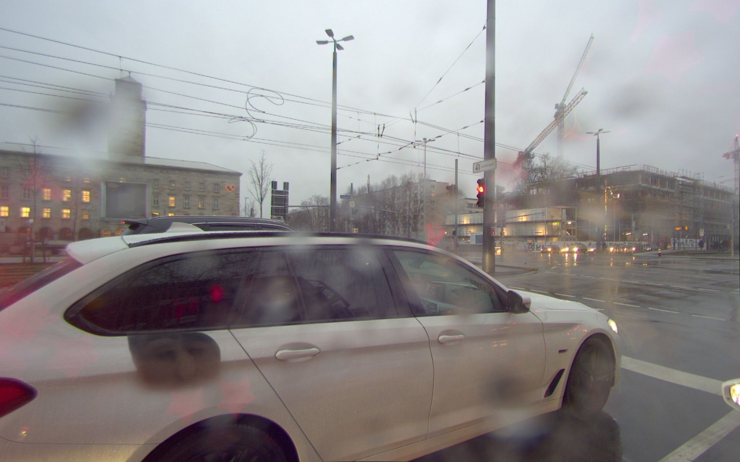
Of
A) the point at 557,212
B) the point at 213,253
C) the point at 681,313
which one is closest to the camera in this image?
the point at 213,253

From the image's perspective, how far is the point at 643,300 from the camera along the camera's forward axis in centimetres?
855

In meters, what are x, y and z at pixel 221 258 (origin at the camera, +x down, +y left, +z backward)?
(0.13, 0.79, -1.98)

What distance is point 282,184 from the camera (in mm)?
42506

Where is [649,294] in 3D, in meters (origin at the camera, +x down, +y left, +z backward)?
(1.44, -6.82, -9.35)

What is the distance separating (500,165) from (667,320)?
8.58 metres

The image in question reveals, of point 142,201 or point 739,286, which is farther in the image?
point 142,201

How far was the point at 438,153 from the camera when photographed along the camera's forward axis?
15.0 metres

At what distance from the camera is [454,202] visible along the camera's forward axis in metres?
16.3

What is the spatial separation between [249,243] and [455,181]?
1452cm

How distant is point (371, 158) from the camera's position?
912 inches

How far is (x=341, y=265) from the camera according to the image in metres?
2.31

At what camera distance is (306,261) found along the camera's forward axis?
2194 millimetres

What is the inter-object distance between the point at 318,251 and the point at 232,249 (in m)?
0.48

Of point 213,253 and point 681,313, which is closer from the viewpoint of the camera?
point 213,253

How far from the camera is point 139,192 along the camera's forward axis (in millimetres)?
47406

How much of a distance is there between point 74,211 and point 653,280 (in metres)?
35.1

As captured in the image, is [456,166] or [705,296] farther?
[456,166]

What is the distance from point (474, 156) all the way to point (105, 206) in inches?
1869

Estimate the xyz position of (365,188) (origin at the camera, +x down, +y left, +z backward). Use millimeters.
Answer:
(-2678, 417, -23402)

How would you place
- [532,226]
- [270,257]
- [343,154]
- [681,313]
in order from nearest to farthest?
[270,257]
[681,313]
[343,154]
[532,226]

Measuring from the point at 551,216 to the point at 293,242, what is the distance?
79082 millimetres

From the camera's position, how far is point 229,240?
1.95m
